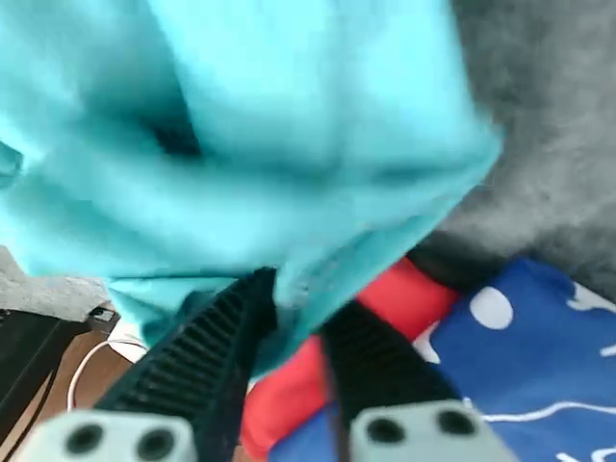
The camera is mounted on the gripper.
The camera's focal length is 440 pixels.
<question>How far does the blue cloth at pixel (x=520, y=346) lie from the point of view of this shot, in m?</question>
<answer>It's roughly 0.125 meters from the lens.</answer>
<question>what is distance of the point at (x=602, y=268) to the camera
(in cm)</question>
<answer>About 12.1 centimeters from the camera.</answer>
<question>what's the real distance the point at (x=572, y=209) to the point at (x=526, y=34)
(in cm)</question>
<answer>roughly 4.9 centimeters</answer>
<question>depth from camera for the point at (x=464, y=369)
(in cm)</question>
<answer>Maybe 13.2 centimeters.</answer>
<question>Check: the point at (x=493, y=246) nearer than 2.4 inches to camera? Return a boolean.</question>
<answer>false</answer>
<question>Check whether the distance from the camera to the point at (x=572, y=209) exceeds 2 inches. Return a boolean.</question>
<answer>true</answer>
